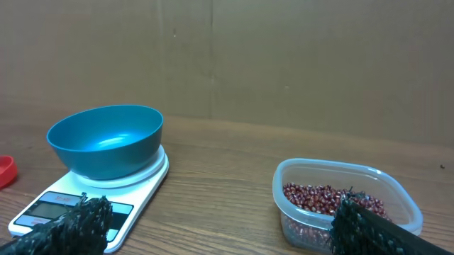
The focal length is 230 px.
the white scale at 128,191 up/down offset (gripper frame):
15.8 cm down
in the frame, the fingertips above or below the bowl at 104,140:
below
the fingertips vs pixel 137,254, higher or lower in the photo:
higher
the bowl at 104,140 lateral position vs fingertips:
22.5 cm to the left
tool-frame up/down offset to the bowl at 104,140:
12.9 cm down
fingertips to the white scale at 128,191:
28.9 cm
